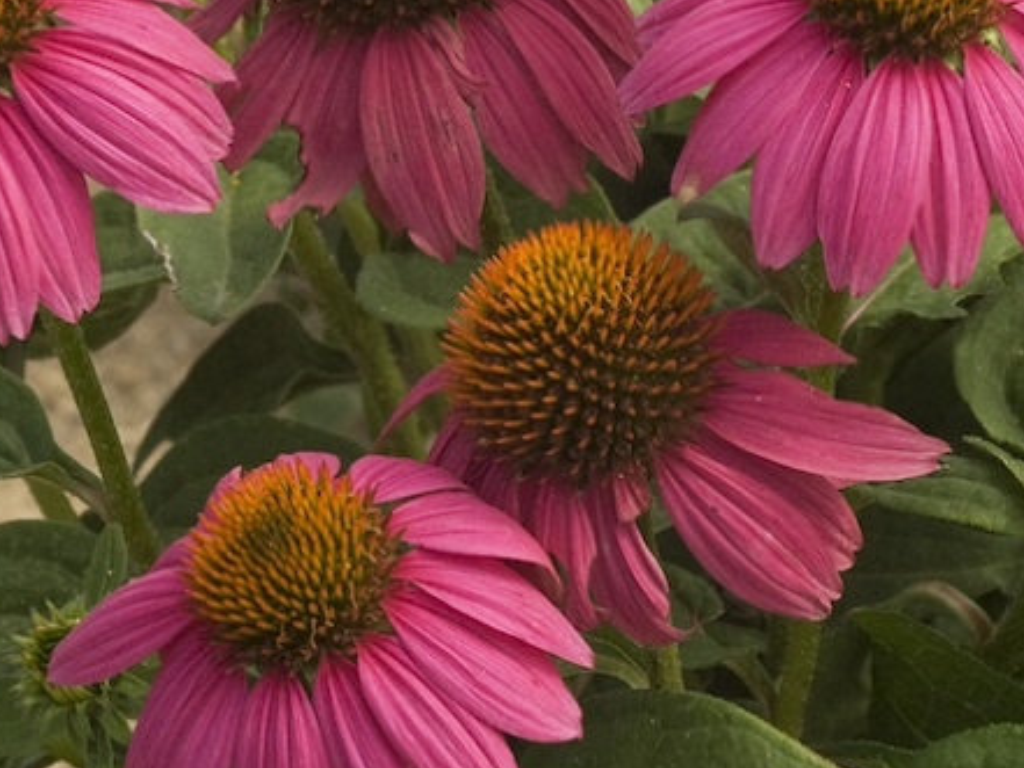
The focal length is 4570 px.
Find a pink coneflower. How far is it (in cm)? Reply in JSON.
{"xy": [333, 664], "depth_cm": 62.3}
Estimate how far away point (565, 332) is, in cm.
64.8
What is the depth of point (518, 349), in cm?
65.1
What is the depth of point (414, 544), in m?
0.638
